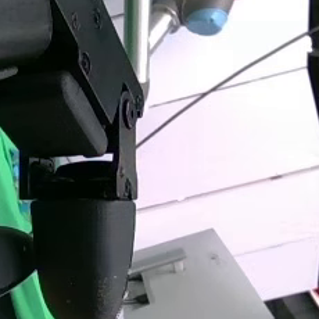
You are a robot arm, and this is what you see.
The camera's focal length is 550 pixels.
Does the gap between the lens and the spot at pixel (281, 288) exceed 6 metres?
No.

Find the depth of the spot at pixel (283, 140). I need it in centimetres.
218.5 centimetres.

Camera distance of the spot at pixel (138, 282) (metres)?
1.550 metres.

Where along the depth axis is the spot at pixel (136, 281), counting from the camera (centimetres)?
156.3 centimetres.

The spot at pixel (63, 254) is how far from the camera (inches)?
5.5 inches.

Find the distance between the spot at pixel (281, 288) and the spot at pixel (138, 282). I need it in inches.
42.3 inches.

